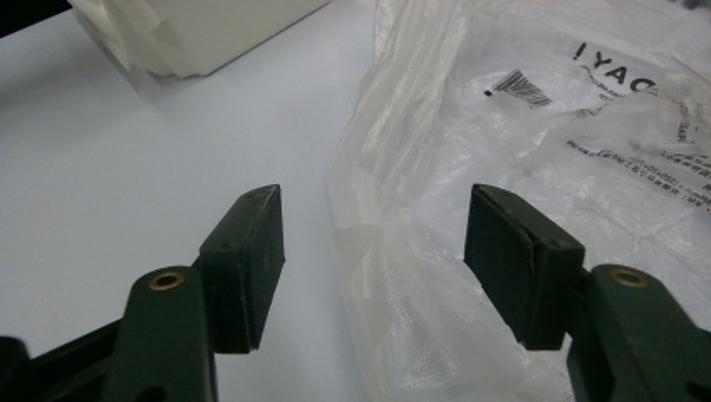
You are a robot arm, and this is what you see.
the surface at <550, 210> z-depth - 182 millimetres
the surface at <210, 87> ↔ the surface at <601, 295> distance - 309 millimetres
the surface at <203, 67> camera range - 304 millimetres
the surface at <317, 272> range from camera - 186 millimetres
